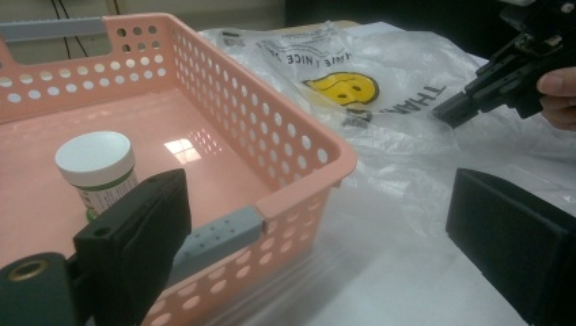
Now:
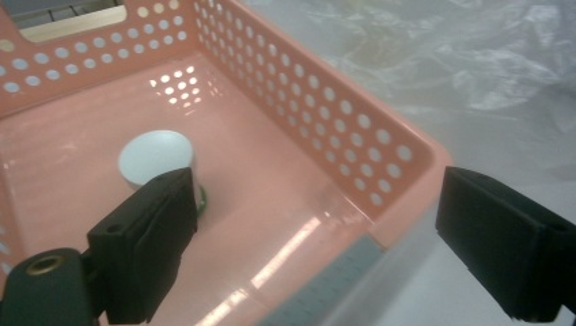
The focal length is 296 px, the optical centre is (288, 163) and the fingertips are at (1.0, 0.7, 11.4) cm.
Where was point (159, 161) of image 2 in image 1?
[93, 155]
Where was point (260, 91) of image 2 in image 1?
[219, 117]
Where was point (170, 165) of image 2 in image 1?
[102, 158]
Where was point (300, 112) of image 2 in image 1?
[248, 130]
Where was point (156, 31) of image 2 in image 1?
[137, 66]
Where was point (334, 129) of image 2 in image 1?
[270, 141]
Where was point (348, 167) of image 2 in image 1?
[274, 169]
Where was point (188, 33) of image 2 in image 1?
[167, 70]
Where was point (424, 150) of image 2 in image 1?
[335, 150]
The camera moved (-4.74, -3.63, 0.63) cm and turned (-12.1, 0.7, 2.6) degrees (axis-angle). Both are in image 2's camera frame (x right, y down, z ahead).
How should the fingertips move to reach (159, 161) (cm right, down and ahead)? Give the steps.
In image 1: (93, 155)
Lens distortion: small
Corrected for the turn = (93, 155) rotated by (12.1, -0.7, -2.6) degrees = (81, 100)
Shift in x = 81 − 159 = -78 px
Pixels from centre = 81 − 288 = -207 px
Depth = (focal length × move right − pixels from centre × move ahead) / shift = (296 × (-4.74) − (-207) × 0.63) / (-78) = (-1403.04 − (-130.41)) / (-78) = -1272.63 / (-78) = 16.3 cm
Right of the camera = (x − centre x) × depth / focal length = (159 − 288) × 16.3 / 296 = -7.1 cm
Down from the camera = (y − centre y) × depth / focal length = (161 − 163) × 16.3 / 296 = -0.1 cm
Offset = (right, down, depth) − fingertips = (-7.1, -0.1, 16.3) − (1.0, 0.7, 11.4) = (-8.1, -0.8, 4.9) cm
Between the fingers? no
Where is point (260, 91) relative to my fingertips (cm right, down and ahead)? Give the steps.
In image 1: (219, 117)
Lens distortion: small
Corrected for the turn = (219, 117) rotated by (12.1, -0.7, -2.6) degrees = (208, 53)
Shift in x = 208 − 260 = -52 px
Pixels from centre = 208 − 288 = -80 px
Depth = (focal length × move right − pixels from centre × move ahead) / shift = (296 × (-4.74) − (-80) × 0.63) / (-52) = (-1403.04 − (-50.4)) / (-52) = -1352.64 / (-52) = 26.0 cm
Right of the camera = (x − centre x) × depth / focal length = (260 − 288) × 26.0 / 296 = -2.5 cm
Down from the camera = (y − centre y) × depth / focal length = (91 − 163) × 26.0 / 296 = -6.3 cm
Offset = (right, down, depth) − fingertips = (-2.5, -6.3, 26.0) − (1.0, 0.7, 11.4) = (-3.5, -7.0, 14.6) cm
Between the fingers? no
